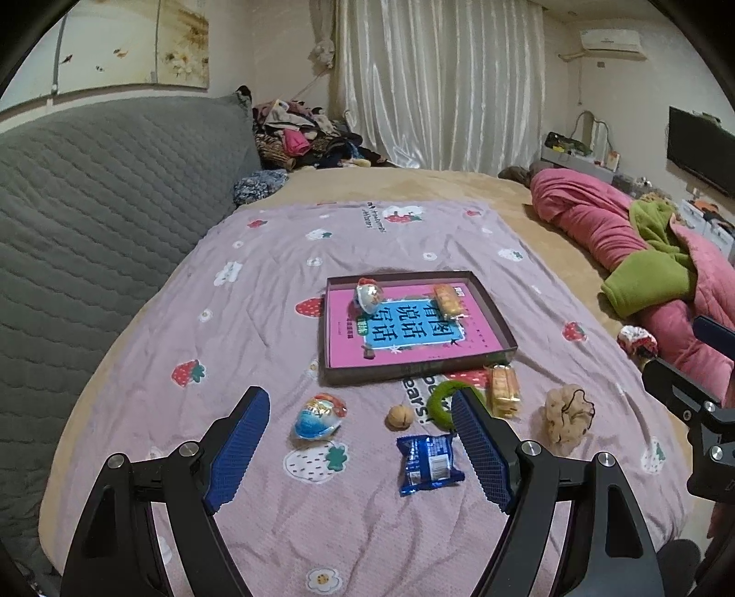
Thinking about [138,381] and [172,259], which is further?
[172,259]

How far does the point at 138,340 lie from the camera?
0.442 m

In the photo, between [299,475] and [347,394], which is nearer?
[299,475]

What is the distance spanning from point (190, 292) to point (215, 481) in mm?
621

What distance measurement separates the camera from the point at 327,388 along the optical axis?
401 millimetres

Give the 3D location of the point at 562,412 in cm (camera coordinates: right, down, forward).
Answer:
(25.8, 12.6, 28.3)

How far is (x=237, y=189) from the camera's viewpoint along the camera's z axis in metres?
1.152

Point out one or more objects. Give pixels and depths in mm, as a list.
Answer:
- shallow dark tray (496, 317): 481 mm
- blue-capped wrapped toy egg (318, 416): 313 mm
- lilac printed blanket (257, 331): 483 mm
- red-capped egg (367, 294): 497 mm

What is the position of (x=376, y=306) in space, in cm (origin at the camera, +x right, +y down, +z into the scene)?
(2.4, -1.4, 50.4)

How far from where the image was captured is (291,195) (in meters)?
1.148

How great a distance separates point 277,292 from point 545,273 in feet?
2.129

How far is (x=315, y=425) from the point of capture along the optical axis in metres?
0.309

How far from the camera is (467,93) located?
1987 mm

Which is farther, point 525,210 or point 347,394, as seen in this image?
point 525,210

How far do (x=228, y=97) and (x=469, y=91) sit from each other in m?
2.163

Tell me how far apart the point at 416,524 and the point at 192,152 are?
4.074 ft

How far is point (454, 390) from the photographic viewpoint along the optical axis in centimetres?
37.5

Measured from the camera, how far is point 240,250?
707 mm
